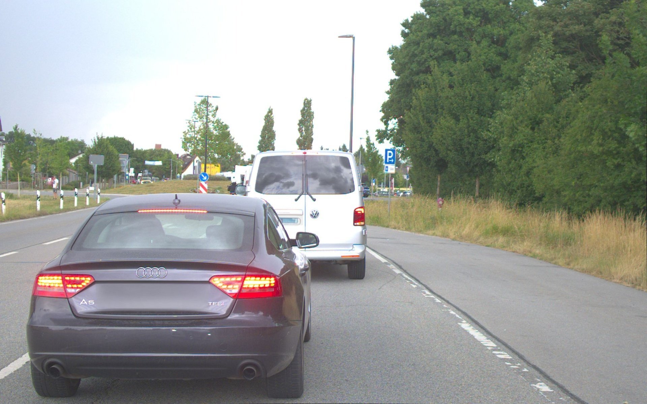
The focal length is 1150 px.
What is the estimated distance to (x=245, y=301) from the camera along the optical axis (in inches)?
278

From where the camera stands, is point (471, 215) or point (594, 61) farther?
point (594, 61)

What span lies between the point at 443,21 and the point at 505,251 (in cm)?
4452

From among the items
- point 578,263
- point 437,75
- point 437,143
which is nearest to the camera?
point 578,263

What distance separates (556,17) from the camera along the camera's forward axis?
50.9 m

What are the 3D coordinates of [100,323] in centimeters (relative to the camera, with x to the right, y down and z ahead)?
(-134, 76, 701)

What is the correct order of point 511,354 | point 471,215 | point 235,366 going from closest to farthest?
point 235,366 → point 511,354 → point 471,215

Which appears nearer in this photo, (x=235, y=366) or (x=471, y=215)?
(x=235, y=366)

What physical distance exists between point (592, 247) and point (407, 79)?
49639 millimetres

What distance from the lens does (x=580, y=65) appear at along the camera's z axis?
52.5 meters

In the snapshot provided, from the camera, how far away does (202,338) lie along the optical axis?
6.89m

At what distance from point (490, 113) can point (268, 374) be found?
4534 centimetres

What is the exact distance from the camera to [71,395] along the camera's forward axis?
765cm

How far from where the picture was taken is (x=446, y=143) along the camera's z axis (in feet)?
173

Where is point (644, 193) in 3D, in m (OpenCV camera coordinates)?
(8.61, -0.13, 30.72)

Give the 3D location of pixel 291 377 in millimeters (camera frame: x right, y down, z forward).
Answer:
(-194, 1157, 7460)

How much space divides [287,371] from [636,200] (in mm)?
25896

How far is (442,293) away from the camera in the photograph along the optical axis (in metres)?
15.7

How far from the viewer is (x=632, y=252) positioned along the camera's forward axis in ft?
70.7

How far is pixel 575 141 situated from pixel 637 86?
6560 millimetres

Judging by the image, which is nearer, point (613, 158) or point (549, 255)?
point (549, 255)

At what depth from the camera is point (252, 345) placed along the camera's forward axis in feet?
23.0

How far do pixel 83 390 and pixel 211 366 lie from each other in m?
1.39
